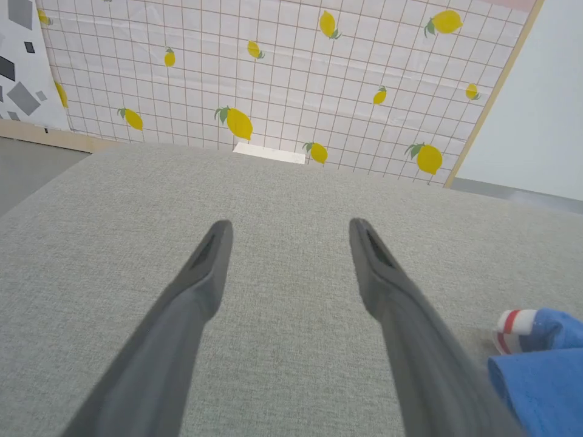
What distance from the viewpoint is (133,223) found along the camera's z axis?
0.888 feet

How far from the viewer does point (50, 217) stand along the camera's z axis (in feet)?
0.881

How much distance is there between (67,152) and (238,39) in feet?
2.440

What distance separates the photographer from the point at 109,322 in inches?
7.60

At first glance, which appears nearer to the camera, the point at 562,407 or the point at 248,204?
the point at 562,407

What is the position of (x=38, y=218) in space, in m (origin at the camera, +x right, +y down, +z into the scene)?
(-0.243, 0.000, 0.266)

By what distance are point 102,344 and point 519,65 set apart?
1223 mm

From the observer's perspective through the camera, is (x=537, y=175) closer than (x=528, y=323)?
No

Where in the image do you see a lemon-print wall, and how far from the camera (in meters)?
[286, 73], 0.790 meters

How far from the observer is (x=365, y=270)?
3.46 inches

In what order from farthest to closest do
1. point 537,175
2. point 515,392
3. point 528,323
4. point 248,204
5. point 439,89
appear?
1. point 537,175
2. point 439,89
3. point 248,204
4. point 528,323
5. point 515,392

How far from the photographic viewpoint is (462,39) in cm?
71.4

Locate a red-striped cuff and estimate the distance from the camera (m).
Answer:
[515,321], 0.200 m

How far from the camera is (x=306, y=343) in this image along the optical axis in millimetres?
202

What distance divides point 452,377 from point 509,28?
3.106 ft

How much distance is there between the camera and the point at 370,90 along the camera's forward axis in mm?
804

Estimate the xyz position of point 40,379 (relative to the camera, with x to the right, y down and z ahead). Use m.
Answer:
(-0.145, 0.094, 0.161)

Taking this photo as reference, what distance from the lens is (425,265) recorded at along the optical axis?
0.912ft

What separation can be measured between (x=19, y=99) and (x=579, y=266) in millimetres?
1410
